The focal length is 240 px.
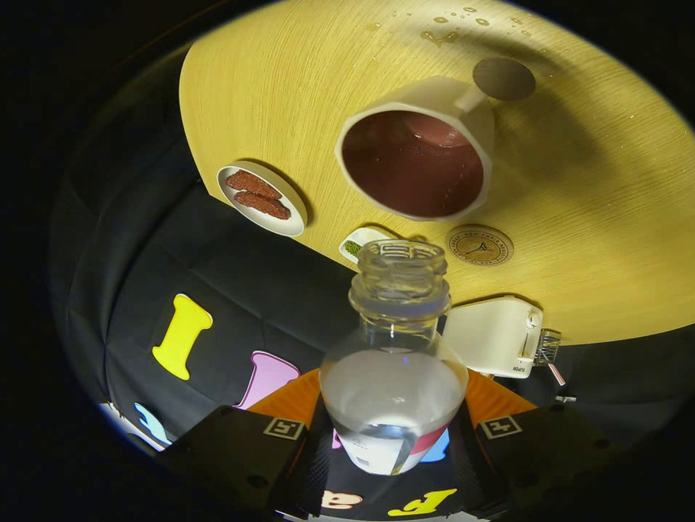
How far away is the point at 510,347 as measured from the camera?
29.1cm

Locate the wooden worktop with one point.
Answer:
(613, 217)

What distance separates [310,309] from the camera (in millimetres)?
663

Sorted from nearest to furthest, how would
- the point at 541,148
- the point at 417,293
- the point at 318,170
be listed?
1. the point at 417,293
2. the point at 541,148
3. the point at 318,170

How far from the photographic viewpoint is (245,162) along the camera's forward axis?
0.341 metres

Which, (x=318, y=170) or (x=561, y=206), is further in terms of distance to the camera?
(x=318, y=170)

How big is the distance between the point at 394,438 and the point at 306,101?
312mm

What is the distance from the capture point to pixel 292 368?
0.601m

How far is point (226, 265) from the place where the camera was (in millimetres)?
687

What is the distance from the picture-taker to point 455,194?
0.134m

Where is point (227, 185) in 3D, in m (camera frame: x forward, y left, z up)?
(0.426, 0.256, 0.176)

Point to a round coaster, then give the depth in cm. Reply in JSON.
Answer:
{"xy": [479, 245], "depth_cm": 27.5}

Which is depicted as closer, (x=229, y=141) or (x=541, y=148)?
(x=541, y=148)

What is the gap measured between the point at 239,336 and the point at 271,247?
32.3 centimetres

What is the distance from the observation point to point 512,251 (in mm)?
251

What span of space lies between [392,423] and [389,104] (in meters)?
0.151

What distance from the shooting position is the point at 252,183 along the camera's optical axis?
37.9 cm

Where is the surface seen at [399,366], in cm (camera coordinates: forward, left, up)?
(8.2, -1.8, -4.7)

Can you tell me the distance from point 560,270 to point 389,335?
1.015ft
